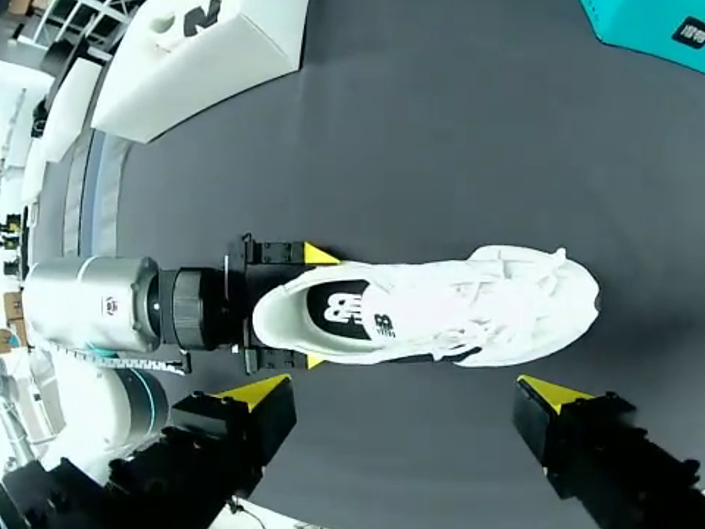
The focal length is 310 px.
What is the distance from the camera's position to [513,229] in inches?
10.51

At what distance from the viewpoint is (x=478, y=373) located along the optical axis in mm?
281

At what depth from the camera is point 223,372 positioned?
1.332ft

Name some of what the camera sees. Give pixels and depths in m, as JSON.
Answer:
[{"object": "shoe", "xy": [428, 312], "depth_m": 0.213}]

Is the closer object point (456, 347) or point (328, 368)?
point (456, 347)

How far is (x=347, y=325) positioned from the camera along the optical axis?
0.29 meters

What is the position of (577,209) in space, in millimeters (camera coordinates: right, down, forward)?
(219, -57, 241)

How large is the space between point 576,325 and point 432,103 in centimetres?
26.4

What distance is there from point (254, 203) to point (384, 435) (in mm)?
321

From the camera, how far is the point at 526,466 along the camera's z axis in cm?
25.9

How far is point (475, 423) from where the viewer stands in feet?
0.93

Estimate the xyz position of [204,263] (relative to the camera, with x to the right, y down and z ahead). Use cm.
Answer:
(-21.5, -0.2, 41.0)

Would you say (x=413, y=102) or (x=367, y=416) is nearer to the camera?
(x=413, y=102)

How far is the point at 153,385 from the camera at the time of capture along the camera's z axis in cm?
33.3

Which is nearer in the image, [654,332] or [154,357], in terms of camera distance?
[654,332]

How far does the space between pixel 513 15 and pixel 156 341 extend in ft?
1.79

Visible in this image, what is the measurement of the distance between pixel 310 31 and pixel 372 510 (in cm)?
67.8

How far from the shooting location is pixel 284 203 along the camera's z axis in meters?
0.36
